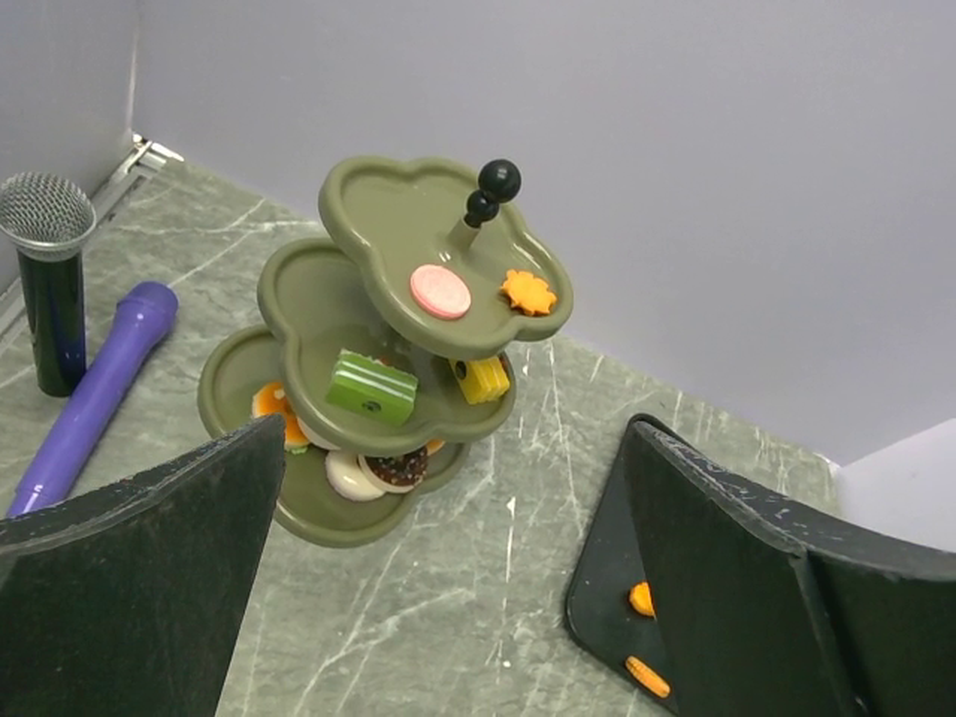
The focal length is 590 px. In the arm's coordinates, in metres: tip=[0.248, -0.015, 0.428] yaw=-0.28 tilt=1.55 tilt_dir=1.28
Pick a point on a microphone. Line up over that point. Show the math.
Microphone: pixel (48, 217)
Going straight down, the gripper lands at: (211, 682)
Gap right in the image ≈ -0.181 m
Gap up in the image ≈ 0.204 m
Image right, in the arm's axes = (cos(yaw), sin(yaw)) = (cos(-0.28), sin(-0.28)) = (0.961, -0.276)
Image up, in the arm's axes = (-sin(yaw), cos(yaw)) = (0.276, 0.961)
Move = gap right * image right + gap up * image up = -0.181 * (0.961, -0.276) + 0.204 * (0.276, 0.961) = (-0.118, 0.246) m
Target = tip + move = (0.248, -0.015) + (-0.118, 0.246) = (0.130, 0.231) m
Distance to move = sqrt((-0.118)^2 + 0.246^2) = 0.273 m
Lined up already (within 0.02 m)? 0.273 >= 0.02, so no
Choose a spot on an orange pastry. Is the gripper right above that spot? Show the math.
Orange pastry: pixel (271, 399)
Going straight down, the gripper lands at: (211, 682)
Gap right in the image ≈ -0.015 m (measured parallel to the ground, though from here the point appears right of the landing spot)
Gap up in the image ≈ 0.230 m
Image right, in the arm's axes = (cos(yaw), sin(yaw)) = (cos(-0.28), sin(-0.28)) = (0.961, -0.276)
Image up, in the arm's axes = (-sin(yaw), cos(yaw)) = (0.276, 0.961)
Move = gap right * image right + gap up * image up = -0.015 * (0.961, -0.276) + 0.230 * (0.276, 0.961) = (0.049, 0.225) m
Target = tip + move = (0.248, -0.015) + (0.049, 0.225) = (0.297, 0.210) m
Distance to move = sqrt(0.049^2 + 0.225^2) = 0.230 m
Lined up (within 0.02 m)? 0.230 >= 0.02, so no
